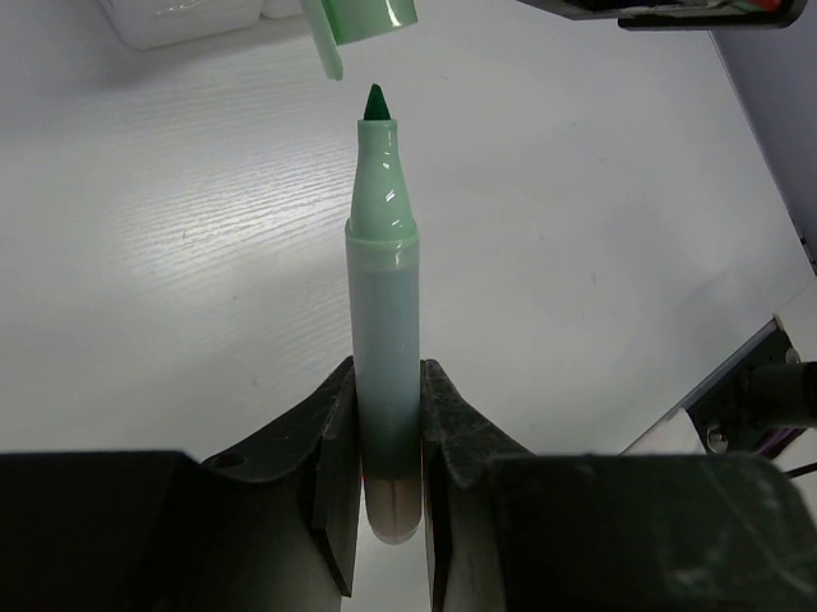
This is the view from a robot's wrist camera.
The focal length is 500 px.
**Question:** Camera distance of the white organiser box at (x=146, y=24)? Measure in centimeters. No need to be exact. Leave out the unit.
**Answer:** 28

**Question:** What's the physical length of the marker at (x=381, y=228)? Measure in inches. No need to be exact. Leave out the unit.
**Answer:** 4

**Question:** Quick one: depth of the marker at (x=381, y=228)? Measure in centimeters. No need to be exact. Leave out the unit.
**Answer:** 9

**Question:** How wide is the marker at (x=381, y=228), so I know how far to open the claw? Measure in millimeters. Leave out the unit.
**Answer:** 14

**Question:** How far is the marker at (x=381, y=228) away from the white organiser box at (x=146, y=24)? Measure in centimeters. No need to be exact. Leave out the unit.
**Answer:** 28

